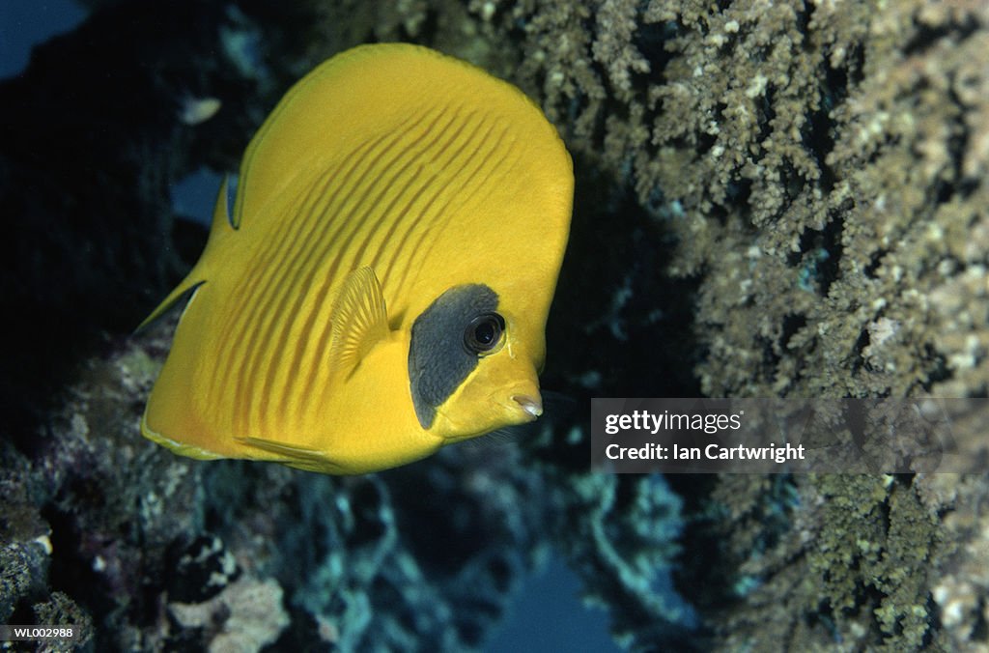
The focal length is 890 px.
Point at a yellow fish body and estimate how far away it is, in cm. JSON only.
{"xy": [373, 272], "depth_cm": 24.3}
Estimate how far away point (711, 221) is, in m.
0.334
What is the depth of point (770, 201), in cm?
28.4
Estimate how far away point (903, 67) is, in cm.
21.2
